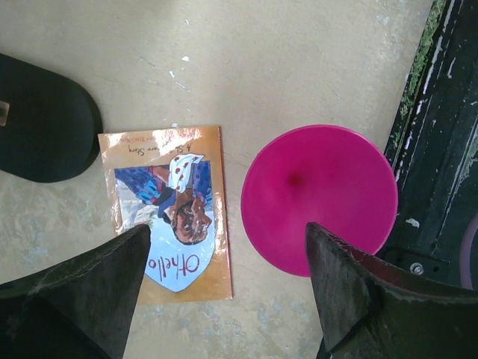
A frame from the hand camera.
In the direction the gripper is pointing, how far off is the book? (Unit: cm) Tell me briefly. Approximately 11.2 cm.
